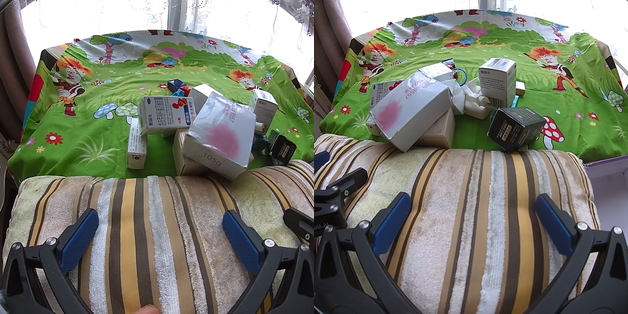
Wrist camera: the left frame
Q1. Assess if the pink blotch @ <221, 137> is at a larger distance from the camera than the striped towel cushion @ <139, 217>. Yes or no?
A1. yes

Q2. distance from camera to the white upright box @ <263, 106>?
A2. ~18.2 cm

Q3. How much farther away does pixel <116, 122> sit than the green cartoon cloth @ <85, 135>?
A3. ~3.4 cm

